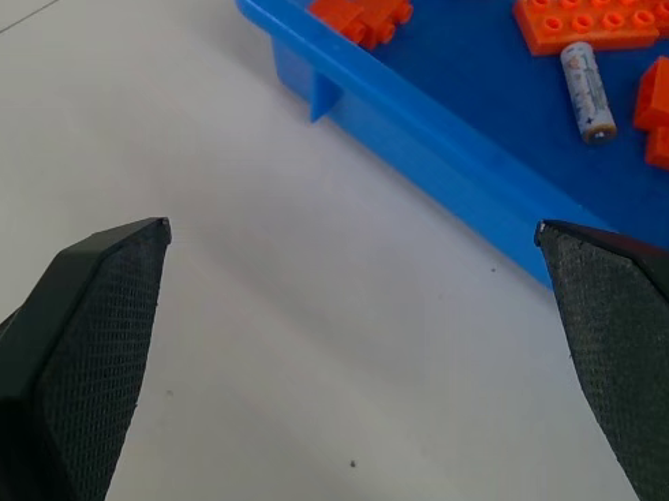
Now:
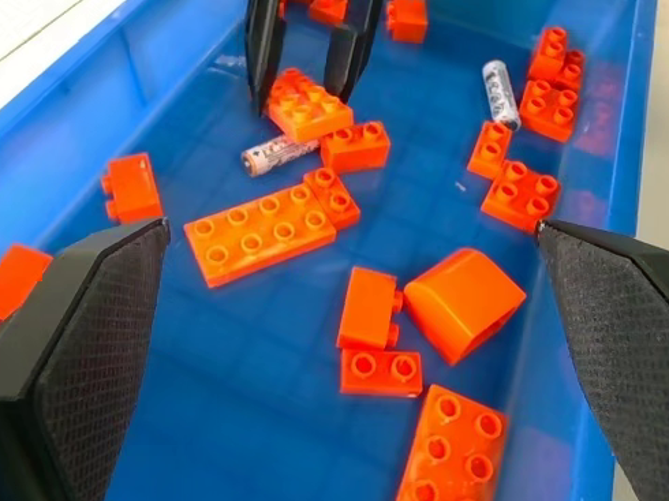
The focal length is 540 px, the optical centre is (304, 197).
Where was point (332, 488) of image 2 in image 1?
[631, 225]
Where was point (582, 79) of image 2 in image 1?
out of view
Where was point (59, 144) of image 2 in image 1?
out of view
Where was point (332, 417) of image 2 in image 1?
[636, 176]
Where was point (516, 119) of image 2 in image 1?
out of view
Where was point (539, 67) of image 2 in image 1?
out of view
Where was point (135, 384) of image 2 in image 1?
on the gripper
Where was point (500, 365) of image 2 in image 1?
out of view
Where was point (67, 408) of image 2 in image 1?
on the gripper
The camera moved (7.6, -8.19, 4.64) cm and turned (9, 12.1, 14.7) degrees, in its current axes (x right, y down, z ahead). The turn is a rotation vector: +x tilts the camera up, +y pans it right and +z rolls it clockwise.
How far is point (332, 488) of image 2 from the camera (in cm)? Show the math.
In image 1: (631, 225)
Lens distortion: small
With the camera's turn undone = (631, 225) rotated by (-9, -12.1, -14.7) degrees = (501, 240)
Parallax in y = 240 - 488 = -248 px
Pixels from centre = 240 - 197 = 43 px
Depth = (focal length × move down - pixels from centre × move ahead) / parallax = (540 × (-8.19) - 43 × 4.64) / (-248) = (-4422.6 - 199.52) / (-248) = -4622.12 / (-248) = 18.6 cm
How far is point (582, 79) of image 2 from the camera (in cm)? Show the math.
In image 1: out of view, so can't triangulate
Depth by eye ≈ 30.3 cm
